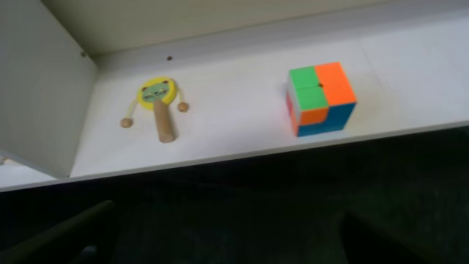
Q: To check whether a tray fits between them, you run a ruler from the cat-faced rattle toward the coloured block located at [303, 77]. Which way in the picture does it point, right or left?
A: right
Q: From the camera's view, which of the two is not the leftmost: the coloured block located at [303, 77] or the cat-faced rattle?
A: the coloured block
